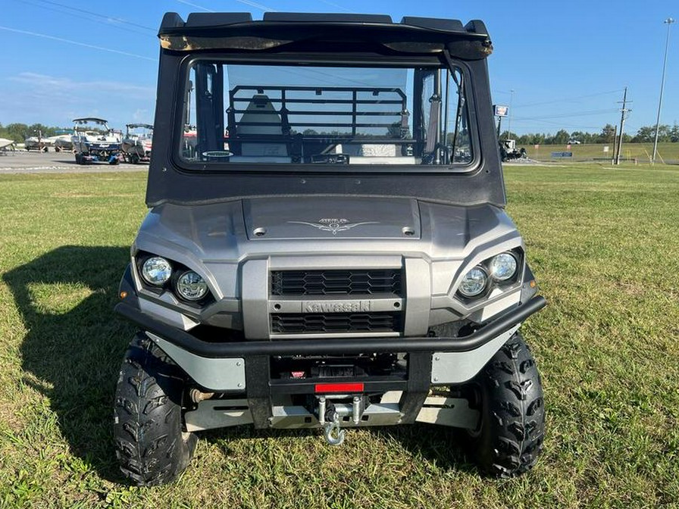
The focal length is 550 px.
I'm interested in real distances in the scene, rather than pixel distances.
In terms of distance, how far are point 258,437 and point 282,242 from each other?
1475 mm

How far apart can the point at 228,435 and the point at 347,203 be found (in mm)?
1556

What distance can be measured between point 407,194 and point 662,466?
1974 millimetres

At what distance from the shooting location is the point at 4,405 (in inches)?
137

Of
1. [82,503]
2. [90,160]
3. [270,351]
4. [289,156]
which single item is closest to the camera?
[270,351]

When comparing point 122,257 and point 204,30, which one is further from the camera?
point 122,257

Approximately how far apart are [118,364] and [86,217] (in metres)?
7.79

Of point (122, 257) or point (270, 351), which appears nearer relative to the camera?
point (270, 351)

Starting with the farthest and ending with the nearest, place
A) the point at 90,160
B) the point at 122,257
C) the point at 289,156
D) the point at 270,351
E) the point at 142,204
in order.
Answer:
the point at 90,160, the point at 142,204, the point at 122,257, the point at 289,156, the point at 270,351

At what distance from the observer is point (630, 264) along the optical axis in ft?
23.4

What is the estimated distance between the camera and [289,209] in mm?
2631

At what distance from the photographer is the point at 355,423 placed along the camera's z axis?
247 centimetres

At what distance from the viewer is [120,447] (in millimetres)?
2521

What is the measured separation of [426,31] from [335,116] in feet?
2.43

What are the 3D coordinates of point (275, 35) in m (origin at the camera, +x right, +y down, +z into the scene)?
(-0.34, -1.18, 2.95)

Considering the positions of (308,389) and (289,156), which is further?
(289,156)

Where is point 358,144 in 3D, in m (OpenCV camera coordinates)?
(0.12, -0.66, 3.27)

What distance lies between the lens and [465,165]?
118 inches

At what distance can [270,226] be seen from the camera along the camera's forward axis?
241cm

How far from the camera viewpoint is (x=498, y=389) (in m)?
2.58

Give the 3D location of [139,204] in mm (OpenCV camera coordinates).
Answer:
(-4760, -1183, 13055)

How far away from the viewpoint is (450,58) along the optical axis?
304 cm

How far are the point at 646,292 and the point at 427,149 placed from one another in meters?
3.97
